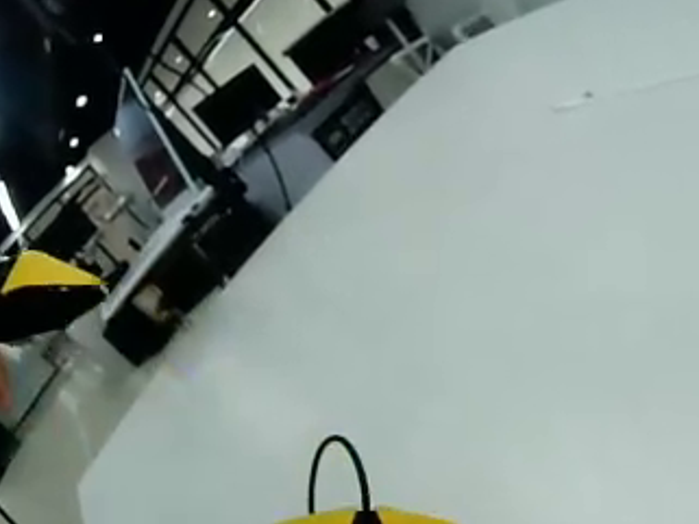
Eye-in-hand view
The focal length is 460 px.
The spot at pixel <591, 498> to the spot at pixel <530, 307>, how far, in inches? 4.6 inches
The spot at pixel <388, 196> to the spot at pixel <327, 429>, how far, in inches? 11.6 inches
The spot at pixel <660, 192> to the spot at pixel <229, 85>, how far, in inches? 111.7 inches
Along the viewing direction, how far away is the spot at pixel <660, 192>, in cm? 22.3 centimetres
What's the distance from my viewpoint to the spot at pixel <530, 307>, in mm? 232 millimetres
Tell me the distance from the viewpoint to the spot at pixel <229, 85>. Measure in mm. 2679 millimetres
